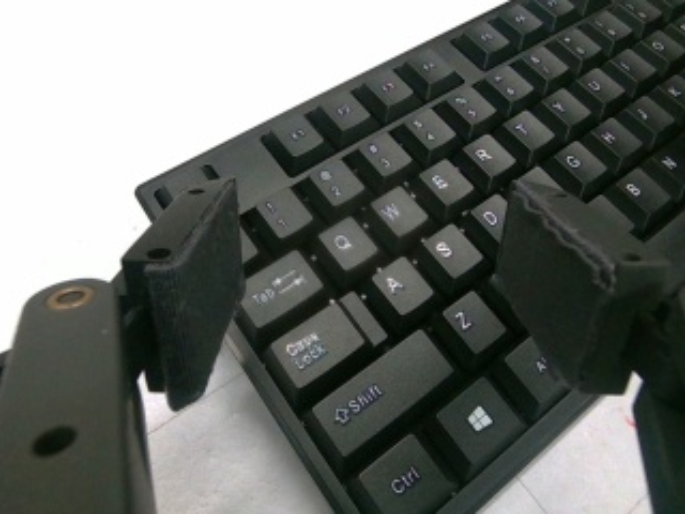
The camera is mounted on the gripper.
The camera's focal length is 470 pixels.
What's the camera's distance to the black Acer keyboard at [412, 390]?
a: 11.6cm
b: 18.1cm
a
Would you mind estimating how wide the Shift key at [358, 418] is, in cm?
1.5cm
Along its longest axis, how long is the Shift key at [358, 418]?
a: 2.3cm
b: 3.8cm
b
